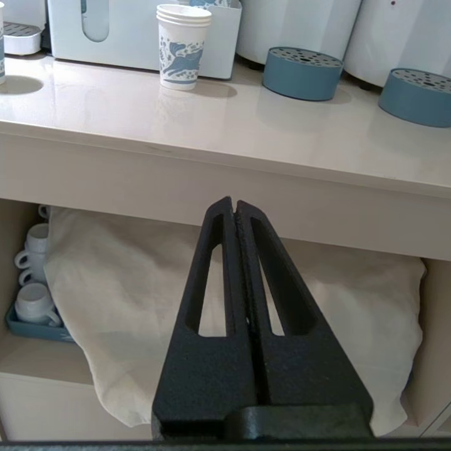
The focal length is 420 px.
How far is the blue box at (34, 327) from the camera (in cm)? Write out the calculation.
Real size ≈ 12.1 cm
Edges: (5, 314), (63, 341)
Size in pixels = √((63 - 5)² + (341 - 314)²) = 64 px
Depth = focal length · real size / size in pixels = 420 · 12.1 / 64 = 79.4 cm
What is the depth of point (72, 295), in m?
0.743
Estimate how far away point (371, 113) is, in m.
0.620
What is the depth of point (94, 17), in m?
0.598
